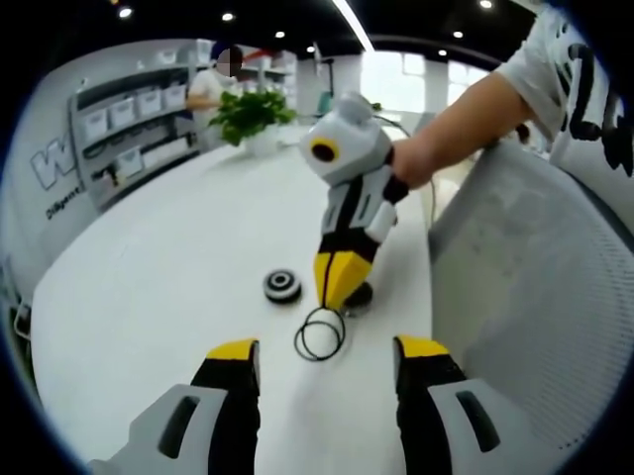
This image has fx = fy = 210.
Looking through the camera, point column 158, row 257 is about 29.3 cm away.
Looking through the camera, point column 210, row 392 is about 5.3 cm away.
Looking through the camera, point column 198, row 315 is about 20.6 cm away.
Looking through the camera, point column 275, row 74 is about 289.6 cm away.
